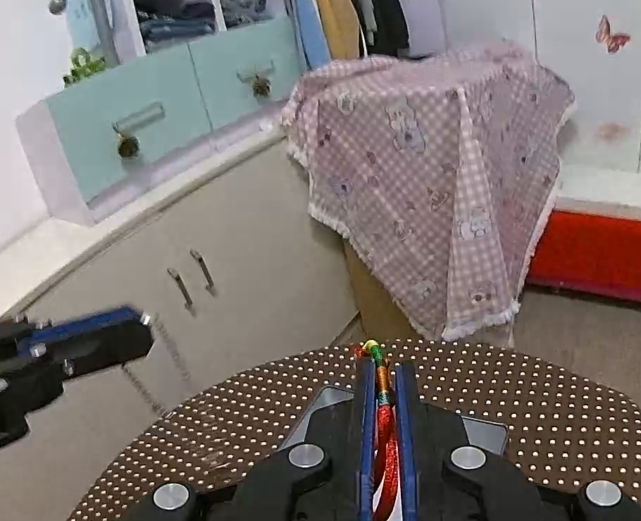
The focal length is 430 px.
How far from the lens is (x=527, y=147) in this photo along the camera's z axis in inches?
43.84

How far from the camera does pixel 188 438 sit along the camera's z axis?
0.392m

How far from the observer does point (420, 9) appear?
1.342m

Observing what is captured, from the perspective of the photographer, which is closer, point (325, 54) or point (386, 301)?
point (325, 54)

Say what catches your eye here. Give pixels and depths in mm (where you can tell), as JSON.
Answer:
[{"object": "draped box", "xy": [433, 201], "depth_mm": 981}, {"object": "red cord bracelet", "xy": [384, 440]}, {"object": "cabinet", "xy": [215, 257], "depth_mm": 980}]

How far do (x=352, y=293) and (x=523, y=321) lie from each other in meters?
0.579

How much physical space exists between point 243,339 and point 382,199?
498 millimetres

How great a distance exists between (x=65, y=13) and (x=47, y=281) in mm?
812

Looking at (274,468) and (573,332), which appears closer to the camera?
(274,468)

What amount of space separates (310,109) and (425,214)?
1.294ft

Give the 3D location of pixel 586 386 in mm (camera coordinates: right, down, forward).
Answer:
(226, 110, 313)

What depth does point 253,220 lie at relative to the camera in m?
1.052

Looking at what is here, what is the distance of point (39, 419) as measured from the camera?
666mm

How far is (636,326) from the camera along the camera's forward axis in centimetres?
113.5

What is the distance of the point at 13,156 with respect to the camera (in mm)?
961

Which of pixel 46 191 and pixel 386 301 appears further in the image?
pixel 386 301

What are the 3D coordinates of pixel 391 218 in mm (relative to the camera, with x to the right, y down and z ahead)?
(179, -106, 1095)

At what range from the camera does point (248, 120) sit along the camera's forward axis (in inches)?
43.31
